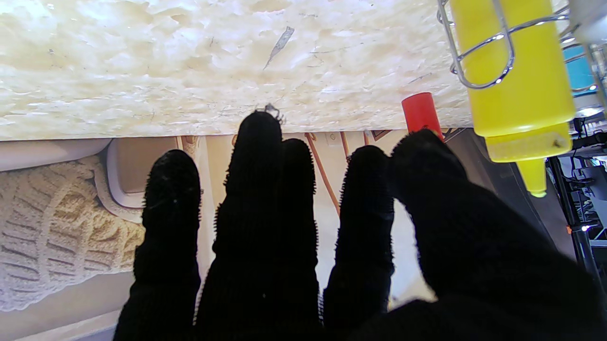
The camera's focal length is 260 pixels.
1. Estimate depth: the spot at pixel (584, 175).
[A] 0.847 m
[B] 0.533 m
[A]
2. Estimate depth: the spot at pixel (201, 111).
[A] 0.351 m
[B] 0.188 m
[A]
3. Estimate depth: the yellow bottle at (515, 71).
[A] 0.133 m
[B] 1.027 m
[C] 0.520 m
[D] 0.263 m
[A]
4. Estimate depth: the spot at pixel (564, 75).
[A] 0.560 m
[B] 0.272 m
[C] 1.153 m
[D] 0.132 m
[D]
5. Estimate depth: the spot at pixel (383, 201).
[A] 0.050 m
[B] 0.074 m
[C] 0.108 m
[C]
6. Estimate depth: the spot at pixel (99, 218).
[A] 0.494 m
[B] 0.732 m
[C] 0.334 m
[C]
